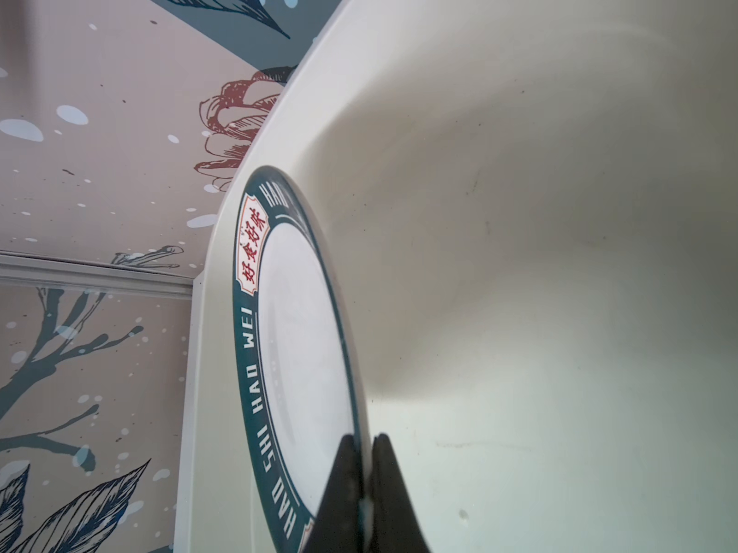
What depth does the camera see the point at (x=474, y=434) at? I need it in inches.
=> The depth is 6.4 in.
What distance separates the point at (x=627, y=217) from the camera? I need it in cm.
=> 12.7 cm, roughly.
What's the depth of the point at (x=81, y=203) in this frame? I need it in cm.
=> About 41.1 cm.
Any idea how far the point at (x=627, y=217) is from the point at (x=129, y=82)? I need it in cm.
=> 36.7 cm
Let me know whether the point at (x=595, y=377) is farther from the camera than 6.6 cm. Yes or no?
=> yes
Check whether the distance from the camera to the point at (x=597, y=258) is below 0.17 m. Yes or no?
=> yes
